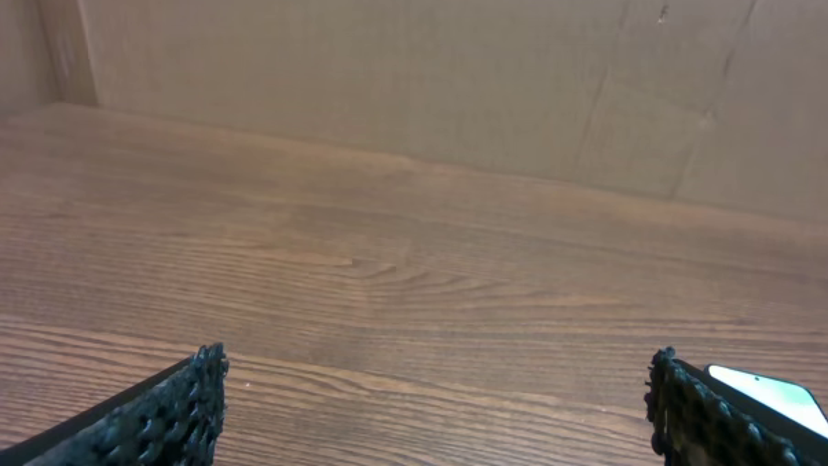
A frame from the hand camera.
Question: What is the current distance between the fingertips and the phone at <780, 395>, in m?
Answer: 0.347 meters.

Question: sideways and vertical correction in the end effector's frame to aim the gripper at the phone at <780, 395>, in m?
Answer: 0.246 meters to the right, 0.183 meters down.

